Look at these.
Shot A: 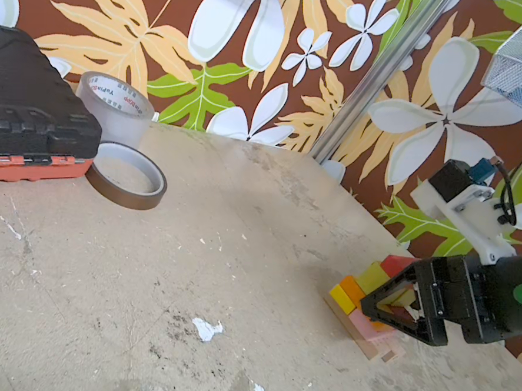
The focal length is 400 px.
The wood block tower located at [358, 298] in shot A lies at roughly 18 inches from the camera.
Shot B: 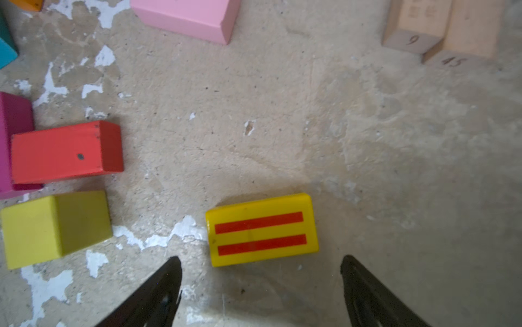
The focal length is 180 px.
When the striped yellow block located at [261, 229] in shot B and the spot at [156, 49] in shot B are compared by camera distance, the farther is the spot at [156, 49] in shot B.
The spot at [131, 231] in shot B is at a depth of 5 inches.
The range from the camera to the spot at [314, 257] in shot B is 4 inches.
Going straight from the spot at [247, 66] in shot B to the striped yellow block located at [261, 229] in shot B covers 4 inches.
